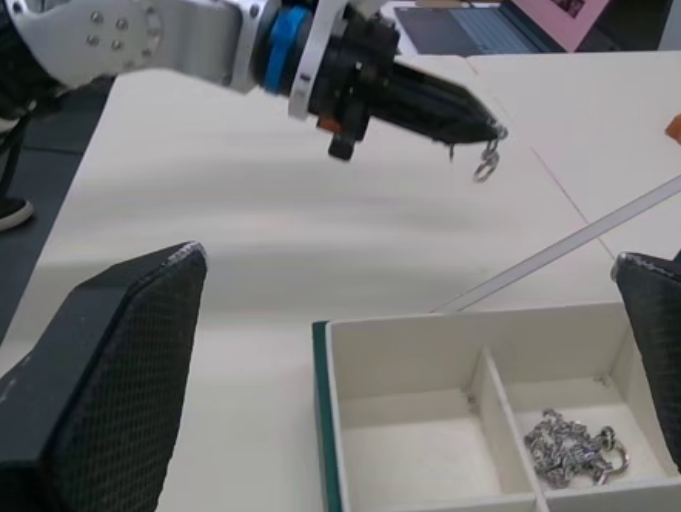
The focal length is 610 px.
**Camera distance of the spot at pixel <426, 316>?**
11.7 in.

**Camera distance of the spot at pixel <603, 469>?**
11.4 in.

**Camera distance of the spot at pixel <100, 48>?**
11.5 in.

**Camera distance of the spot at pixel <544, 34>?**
42.2 in.

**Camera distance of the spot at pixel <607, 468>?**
11.4 in.

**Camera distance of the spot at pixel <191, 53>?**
12.1 in.

